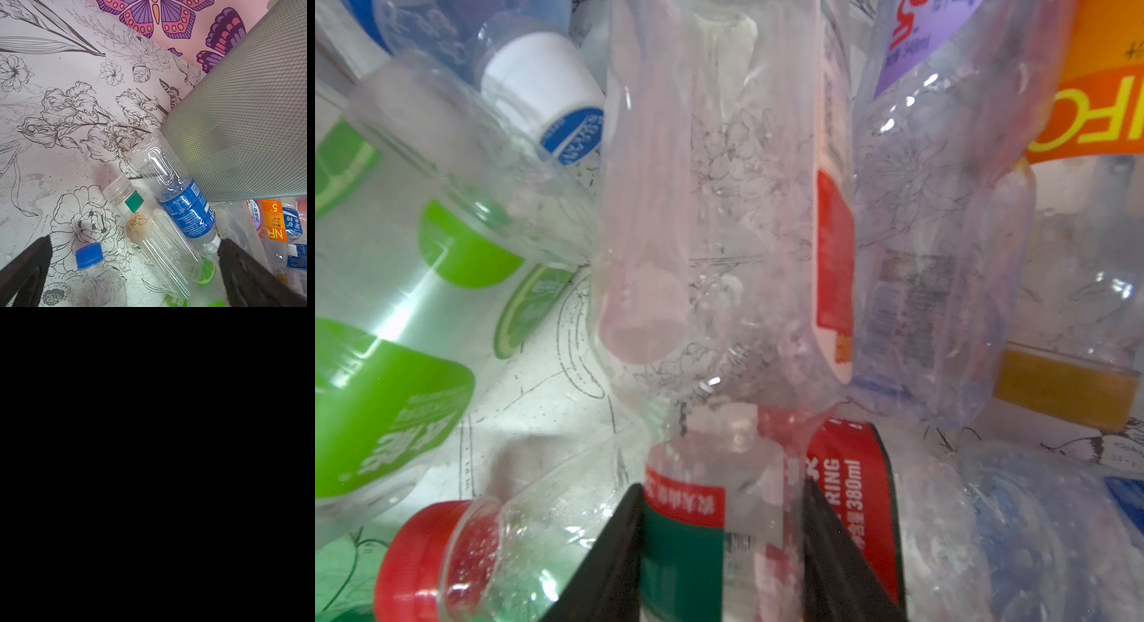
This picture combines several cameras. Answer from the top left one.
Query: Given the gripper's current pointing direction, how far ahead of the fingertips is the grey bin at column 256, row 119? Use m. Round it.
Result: 0.12 metres.
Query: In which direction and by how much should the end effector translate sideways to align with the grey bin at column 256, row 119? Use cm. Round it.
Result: 14 centimetres to the right.
